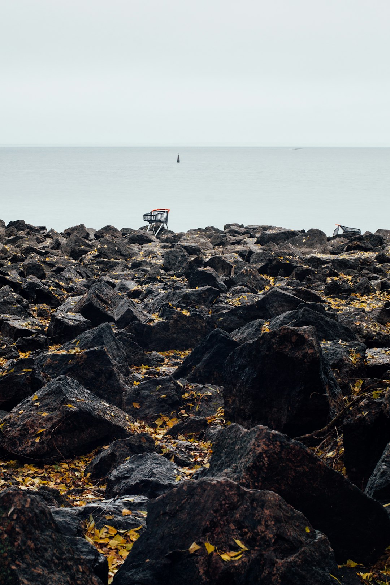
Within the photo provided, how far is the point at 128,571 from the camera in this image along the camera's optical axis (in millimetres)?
7984

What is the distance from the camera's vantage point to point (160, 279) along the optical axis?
36.2 m

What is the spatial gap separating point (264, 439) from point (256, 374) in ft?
17.6

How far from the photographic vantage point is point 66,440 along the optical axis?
14.5 metres

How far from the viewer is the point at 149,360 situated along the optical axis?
22.0m

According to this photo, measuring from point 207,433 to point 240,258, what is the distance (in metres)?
28.6

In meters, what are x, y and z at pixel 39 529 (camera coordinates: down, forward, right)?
(1.62, 7.38, -1.06)

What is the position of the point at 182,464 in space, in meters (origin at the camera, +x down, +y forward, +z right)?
(2.12, 13.40, -0.15)

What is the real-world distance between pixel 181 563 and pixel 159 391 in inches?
400

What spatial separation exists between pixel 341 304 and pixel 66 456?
50.6ft

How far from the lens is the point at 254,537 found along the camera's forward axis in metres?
7.69

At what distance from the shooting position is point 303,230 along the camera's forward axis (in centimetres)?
6175

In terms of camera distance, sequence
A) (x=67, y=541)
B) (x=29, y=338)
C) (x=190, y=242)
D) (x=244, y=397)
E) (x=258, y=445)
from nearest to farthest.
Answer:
(x=67, y=541) → (x=258, y=445) → (x=244, y=397) → (x=29, y=338) → (x=190, y=242)

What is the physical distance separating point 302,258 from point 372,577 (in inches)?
1305

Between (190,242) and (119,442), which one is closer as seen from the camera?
(119,442)

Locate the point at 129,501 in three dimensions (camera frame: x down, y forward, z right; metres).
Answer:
(2.07, 10.73, -0.65)

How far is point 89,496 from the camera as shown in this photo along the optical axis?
41.3 feet

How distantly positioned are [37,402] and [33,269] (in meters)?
22.9

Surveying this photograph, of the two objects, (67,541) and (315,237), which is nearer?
(67,541)

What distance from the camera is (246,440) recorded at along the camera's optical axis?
9609 millimetres

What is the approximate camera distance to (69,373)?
17.9m

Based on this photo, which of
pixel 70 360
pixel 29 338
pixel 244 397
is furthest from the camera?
pixel 29 338

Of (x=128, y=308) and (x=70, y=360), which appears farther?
(x=128, y=308)
